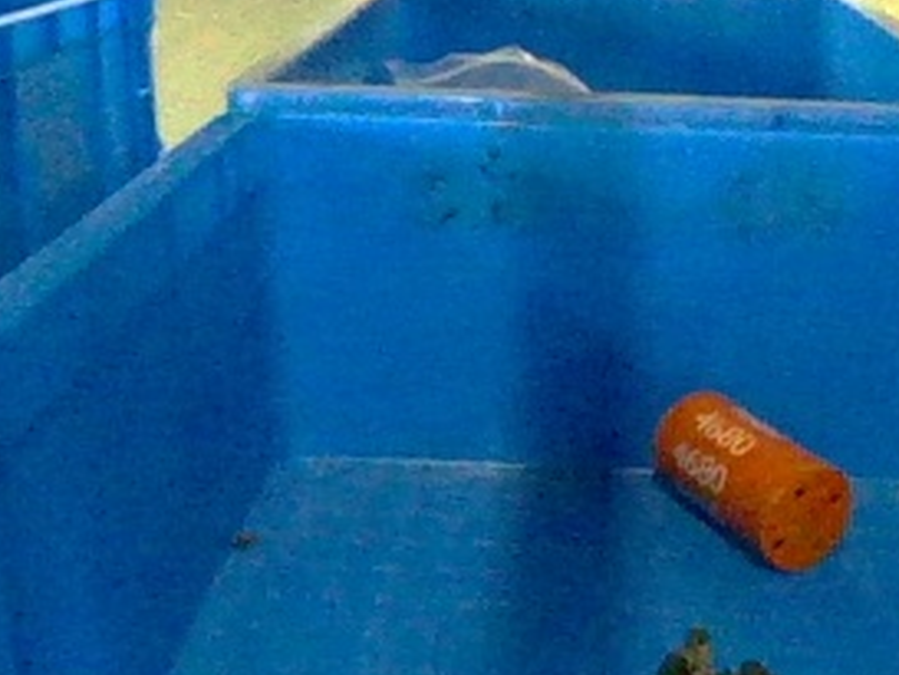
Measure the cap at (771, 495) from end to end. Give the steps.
Physical size ~ 8.9 cm
Edge pixels: (658, 424), (842, 540)
Apparent size = sqrt((842 - 658)**2 + (540 - 424)**2) = 218 px
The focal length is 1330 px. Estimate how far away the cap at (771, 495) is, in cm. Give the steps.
Depth = focal length * physical size / apparent size = 1330 * 8.9 / 218 = 54.3 cm
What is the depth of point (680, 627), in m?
0.485
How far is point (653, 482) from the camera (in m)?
0.573
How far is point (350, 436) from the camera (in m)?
0.582
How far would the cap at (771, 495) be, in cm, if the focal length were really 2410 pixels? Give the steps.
Depth = focal length * physical size / apparent size = 2410 * 8.9 / 218 = 98.4 cm
